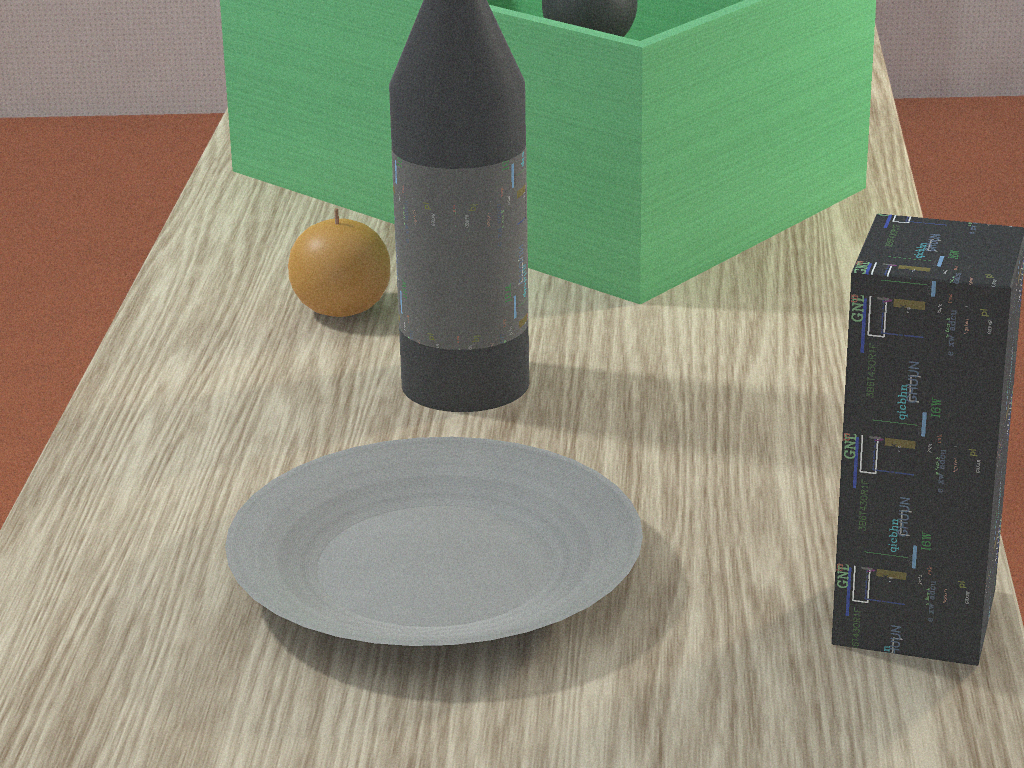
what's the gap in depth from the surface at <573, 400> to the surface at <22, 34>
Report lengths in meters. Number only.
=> 2.99
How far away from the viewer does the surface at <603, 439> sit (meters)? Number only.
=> 1.29
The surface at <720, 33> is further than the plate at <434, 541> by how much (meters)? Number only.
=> 0.26
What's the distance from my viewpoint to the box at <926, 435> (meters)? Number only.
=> 1.03
